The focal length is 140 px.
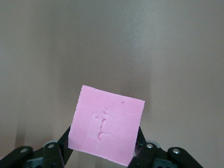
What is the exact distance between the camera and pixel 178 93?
0.679ft

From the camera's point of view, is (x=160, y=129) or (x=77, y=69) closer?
(x=160, y=129)

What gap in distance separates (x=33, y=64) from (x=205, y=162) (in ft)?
1.021

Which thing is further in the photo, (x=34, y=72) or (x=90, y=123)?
(x=34, y=72)

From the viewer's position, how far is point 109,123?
0.123 m

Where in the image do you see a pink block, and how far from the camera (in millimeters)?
(106, 125), 123 millimeters

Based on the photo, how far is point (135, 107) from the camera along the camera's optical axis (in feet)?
0.408

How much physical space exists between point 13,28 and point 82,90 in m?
0.225

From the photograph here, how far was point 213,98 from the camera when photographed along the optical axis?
0.659ft

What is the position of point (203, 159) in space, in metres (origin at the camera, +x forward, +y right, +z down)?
(0.192, 0.129, 0.105)

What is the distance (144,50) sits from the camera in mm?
221

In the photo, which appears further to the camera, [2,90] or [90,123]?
[2,90]

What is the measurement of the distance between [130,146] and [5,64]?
259 millimetres

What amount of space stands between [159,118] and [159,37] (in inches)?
5.12

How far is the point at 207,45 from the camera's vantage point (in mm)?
212

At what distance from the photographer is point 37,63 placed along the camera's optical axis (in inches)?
9.33

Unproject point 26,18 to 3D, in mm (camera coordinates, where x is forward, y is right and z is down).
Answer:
(251, -162, -125)

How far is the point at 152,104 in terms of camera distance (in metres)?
0.209
